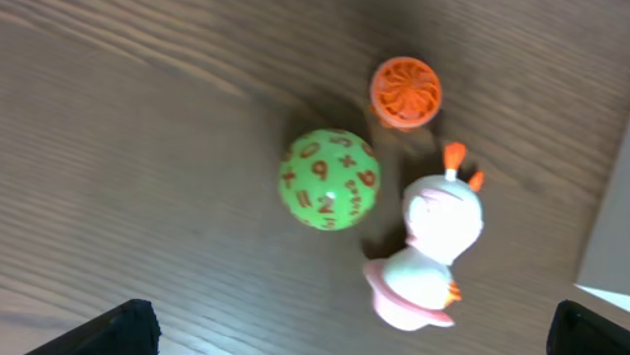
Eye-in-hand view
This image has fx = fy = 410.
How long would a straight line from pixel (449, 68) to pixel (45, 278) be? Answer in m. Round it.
0.33 m
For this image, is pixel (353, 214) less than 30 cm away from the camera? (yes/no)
yes
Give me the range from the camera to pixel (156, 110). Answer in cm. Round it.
31 cm
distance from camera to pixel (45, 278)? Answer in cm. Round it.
29 cm
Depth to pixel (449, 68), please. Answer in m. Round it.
0.32 m
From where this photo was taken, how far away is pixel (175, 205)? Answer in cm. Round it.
30 cm
